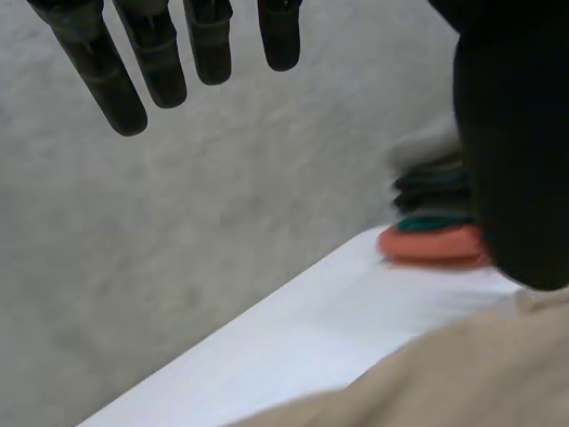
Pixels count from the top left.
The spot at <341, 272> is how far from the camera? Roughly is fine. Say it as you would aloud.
seventy-three centimetres
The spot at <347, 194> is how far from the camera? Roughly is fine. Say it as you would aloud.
ninety-four centimetres
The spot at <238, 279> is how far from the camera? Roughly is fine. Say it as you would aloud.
seventy-five centimetres
